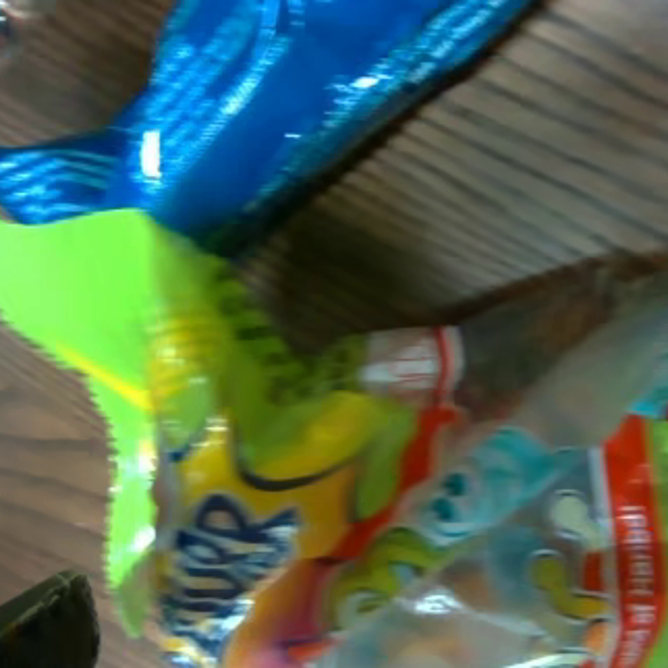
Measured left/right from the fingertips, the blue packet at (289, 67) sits 0.015 metres to the left.
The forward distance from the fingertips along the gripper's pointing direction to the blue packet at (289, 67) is 0.049 metres.
